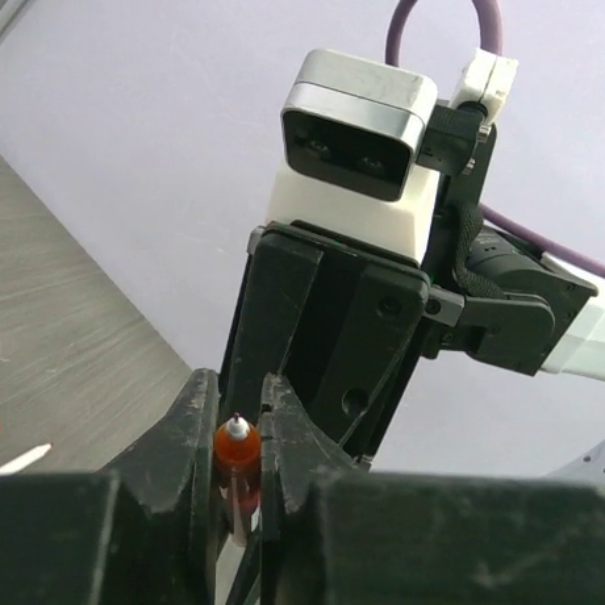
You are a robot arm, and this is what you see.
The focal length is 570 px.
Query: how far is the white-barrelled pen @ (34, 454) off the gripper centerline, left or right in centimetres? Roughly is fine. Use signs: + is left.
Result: 15
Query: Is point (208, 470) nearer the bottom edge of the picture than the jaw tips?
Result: yes
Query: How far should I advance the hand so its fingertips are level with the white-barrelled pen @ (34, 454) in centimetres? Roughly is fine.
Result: 11
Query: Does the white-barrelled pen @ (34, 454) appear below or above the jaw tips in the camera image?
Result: below
